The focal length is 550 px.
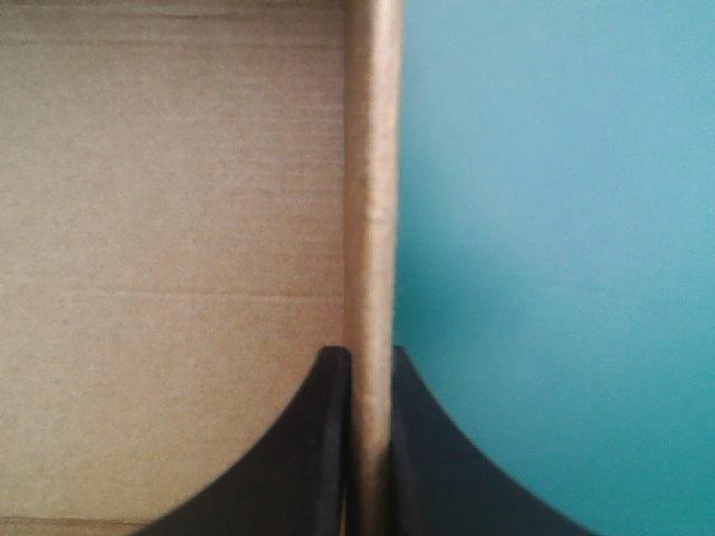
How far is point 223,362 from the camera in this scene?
0.181 metres

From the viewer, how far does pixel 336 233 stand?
0.558 ft

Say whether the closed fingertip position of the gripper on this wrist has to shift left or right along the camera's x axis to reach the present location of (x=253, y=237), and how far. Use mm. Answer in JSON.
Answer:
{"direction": "left", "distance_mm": 34}

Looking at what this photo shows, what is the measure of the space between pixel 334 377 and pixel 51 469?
0.477ft

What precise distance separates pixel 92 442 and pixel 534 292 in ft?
0.520

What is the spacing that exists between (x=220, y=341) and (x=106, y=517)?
0.077m

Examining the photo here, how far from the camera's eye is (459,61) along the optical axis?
7.05 inches

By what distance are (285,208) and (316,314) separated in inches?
1.39

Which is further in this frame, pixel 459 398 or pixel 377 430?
pixel 459 398

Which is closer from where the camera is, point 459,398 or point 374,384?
point 374,384

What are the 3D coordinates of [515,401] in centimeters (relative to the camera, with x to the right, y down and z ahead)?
(5.5, 5.5, 19.1)

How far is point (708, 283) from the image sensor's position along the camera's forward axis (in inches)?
7.24

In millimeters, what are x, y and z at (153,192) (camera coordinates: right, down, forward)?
(-63, -15, 172)

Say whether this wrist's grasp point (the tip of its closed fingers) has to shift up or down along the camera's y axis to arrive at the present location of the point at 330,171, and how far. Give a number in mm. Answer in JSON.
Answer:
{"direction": "up", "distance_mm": 54}

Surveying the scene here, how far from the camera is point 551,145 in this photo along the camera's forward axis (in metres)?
0.181

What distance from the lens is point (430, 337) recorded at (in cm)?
18.9

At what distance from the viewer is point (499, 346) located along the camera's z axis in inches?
7.45

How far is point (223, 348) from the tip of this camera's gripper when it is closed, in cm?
7.3

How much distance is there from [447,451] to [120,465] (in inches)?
5.98

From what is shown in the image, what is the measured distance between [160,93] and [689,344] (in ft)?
0.619

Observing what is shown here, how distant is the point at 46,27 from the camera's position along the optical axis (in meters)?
0.161

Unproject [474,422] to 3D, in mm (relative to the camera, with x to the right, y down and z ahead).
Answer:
(41, 63, 192)

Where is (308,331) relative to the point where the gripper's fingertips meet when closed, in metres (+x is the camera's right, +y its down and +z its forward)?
(-0.017, -0.004, 0.054)

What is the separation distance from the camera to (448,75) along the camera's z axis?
7.07 inches
